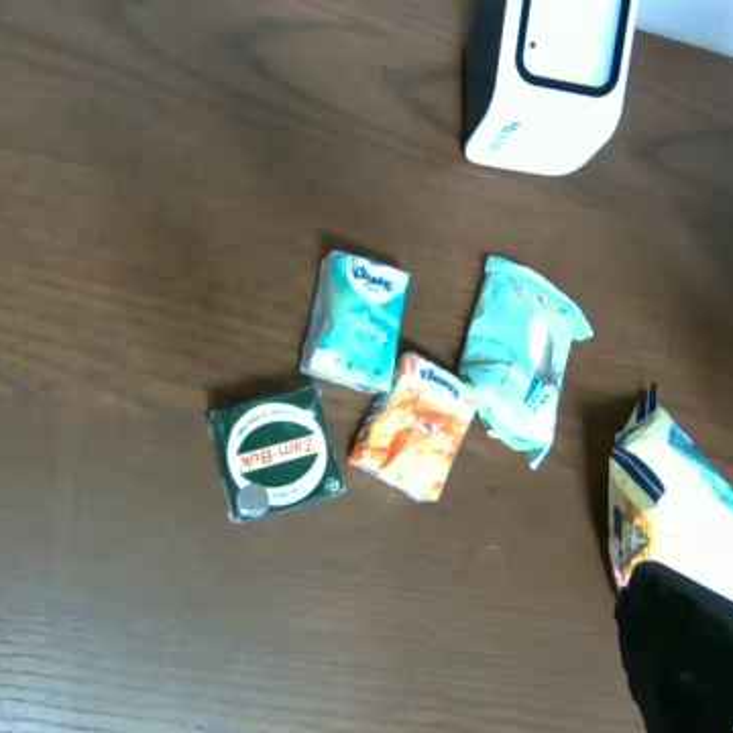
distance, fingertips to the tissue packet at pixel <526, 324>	34.1cm.
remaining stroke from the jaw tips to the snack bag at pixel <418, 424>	25.3cm.
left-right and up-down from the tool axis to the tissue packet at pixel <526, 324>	Right 14.0cm, down 8.0cm.
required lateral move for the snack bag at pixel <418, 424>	Right.
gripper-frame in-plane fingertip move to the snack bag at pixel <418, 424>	Right 7.0cm, down 12.2cm.
